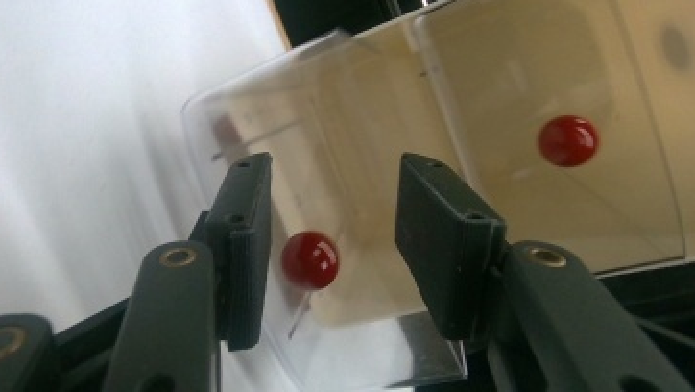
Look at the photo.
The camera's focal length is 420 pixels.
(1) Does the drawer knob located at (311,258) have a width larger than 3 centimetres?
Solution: No.
